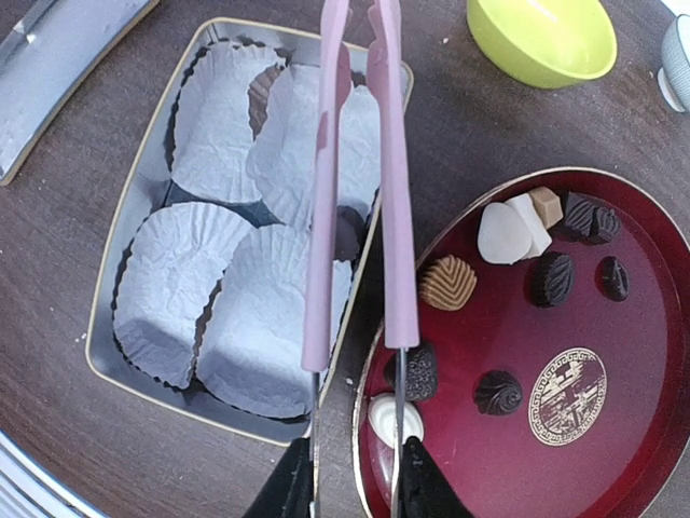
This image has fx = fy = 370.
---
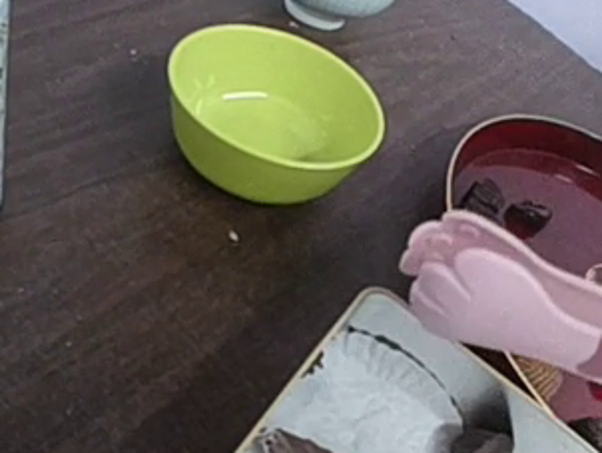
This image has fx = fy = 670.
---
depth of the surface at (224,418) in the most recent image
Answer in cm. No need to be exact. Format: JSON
{"result_cm": 26}

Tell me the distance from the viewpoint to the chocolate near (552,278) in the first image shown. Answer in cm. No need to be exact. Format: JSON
{"result_cm": 19}

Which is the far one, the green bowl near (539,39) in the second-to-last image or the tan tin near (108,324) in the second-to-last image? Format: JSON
{"result": "green bowl"}

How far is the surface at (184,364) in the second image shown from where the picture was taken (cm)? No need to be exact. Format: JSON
{"result_cm": 27}

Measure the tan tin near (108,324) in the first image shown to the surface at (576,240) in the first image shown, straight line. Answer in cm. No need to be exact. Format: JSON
{"result_cm": 28}

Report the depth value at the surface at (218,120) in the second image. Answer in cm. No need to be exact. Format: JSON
{"result_cm": 37}

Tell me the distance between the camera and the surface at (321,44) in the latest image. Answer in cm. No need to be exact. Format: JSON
{"result_cm": 49}

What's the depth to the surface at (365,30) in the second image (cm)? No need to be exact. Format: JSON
{"result_cm": 52}

